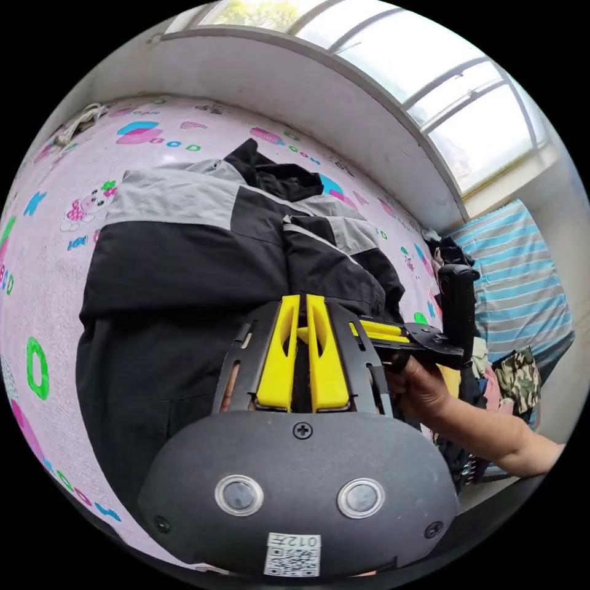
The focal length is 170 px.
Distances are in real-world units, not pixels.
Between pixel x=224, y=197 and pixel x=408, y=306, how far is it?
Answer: 578 mm
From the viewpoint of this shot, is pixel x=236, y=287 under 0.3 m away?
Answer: yes
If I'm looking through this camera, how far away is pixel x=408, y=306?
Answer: 497 mm
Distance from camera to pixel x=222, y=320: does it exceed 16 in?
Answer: no
